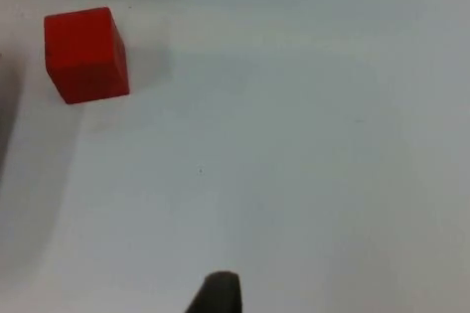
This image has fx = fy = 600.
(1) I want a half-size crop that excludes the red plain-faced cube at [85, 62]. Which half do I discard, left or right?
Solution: Left
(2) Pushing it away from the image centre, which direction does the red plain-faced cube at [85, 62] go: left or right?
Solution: Left
